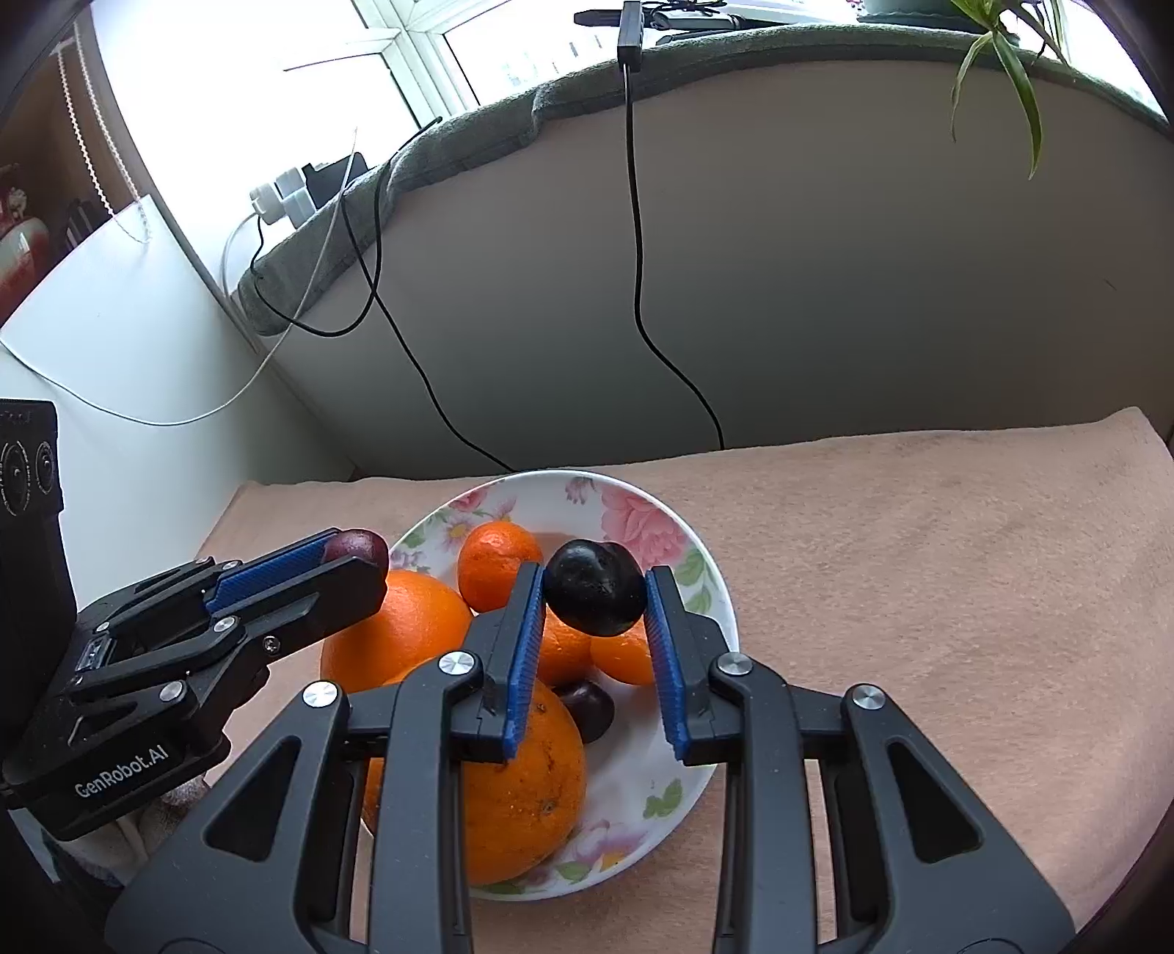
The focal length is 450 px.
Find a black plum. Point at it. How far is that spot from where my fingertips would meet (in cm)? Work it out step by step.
Where the fingertips would meet: pixel (594, 588), depth ~ 12.9 cm
Black plum: pixel (596, 588), depth ~ 10.6 cm
Ahead = object depth - fingertip depth = 10.6 - 12.9 = -2.3 cm
Right of the fingertips ~ 0.0 cm
Down from the fingertips ~ -0.7 cm
Distance = sqrt(ahead**2 + right**2 + down**2) = sqrt((-2.3)**2 + 0.0**2 + (-0.7)**2) = 2.4 cm
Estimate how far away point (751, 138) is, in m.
0.205
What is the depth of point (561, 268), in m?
0.301
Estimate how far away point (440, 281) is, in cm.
32.6
